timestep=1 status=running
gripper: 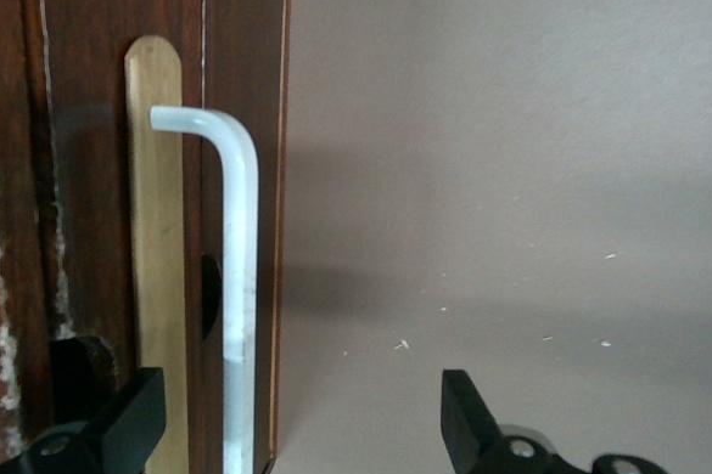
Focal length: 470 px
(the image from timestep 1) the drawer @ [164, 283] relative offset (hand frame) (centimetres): left by 4.5; up by 4.0; back by 0.5
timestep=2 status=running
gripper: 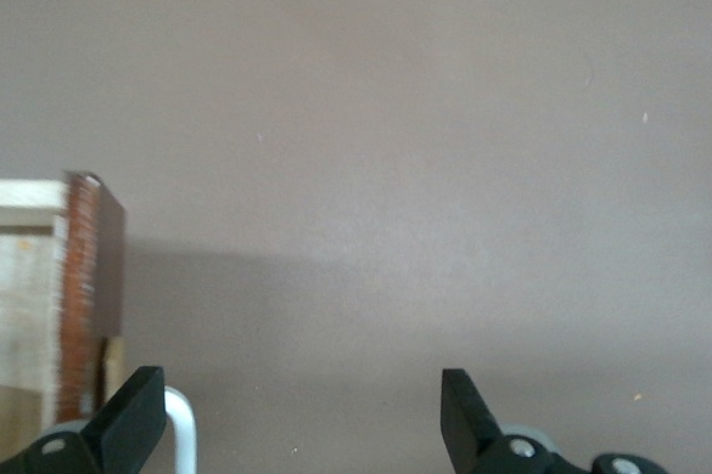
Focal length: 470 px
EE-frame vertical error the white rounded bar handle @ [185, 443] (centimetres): down by 10.8
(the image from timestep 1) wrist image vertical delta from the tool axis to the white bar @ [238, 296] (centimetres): up by 3.9
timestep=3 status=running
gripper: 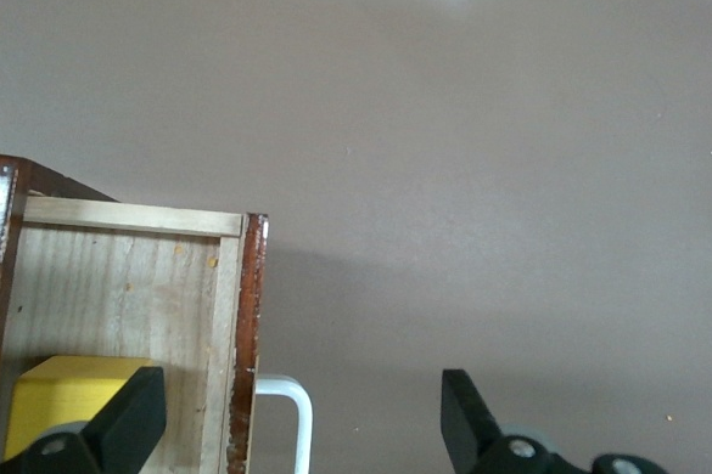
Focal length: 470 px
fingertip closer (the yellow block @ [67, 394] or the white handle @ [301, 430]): white handle
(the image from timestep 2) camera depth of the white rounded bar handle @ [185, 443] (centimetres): 32.2
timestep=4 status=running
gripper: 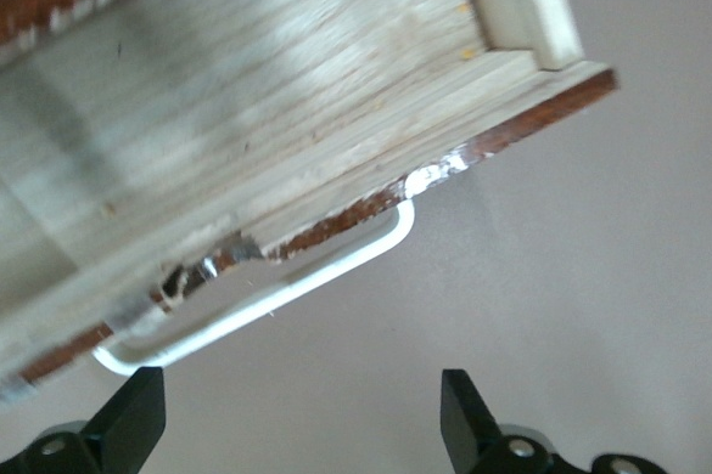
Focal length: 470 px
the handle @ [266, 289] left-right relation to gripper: left
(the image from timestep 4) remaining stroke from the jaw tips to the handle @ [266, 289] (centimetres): 6.5
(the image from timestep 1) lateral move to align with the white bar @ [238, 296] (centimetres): left by 1.9
